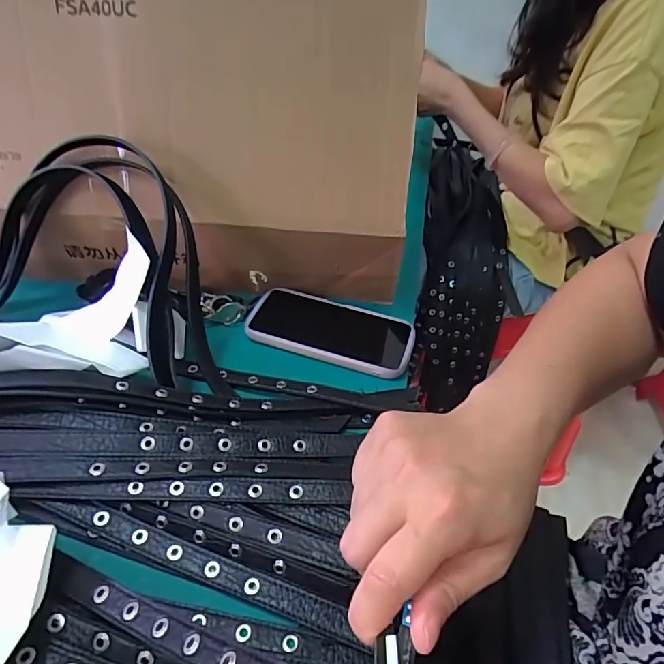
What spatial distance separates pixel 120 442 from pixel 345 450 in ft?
0.572

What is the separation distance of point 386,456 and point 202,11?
37.4 centimetres

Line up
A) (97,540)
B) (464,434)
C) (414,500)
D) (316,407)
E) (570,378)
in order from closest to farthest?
(414,500) → (464,434) → (570,378) → (97,540) → (316,407)

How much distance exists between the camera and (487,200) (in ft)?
2.816

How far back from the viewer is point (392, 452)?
224mm

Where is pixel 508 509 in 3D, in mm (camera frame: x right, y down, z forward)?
(78, 78, 211)

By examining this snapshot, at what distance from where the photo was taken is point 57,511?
1.142 feet

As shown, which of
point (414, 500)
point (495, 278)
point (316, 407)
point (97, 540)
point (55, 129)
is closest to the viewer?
point (414, 500)

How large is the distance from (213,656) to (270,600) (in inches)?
3.47

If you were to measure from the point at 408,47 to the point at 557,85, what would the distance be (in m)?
0.447

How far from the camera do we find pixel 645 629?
0.220 metres

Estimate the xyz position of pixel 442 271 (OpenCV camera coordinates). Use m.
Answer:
(0.184, -0.101, 0.798)

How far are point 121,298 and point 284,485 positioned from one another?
0.228 metres

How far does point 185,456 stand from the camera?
367 mm

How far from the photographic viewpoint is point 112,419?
14.87 inches

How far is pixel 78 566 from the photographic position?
316mm

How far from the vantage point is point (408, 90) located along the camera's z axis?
42.4 centimetres

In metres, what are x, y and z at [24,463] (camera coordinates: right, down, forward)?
(-0.226, 0.096, 0.352)

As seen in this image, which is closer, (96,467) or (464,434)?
(464,434)

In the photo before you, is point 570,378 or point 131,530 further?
point 131,530

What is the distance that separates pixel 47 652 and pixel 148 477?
113mm

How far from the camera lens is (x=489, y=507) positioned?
206mm

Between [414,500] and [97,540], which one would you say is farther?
[97,540]
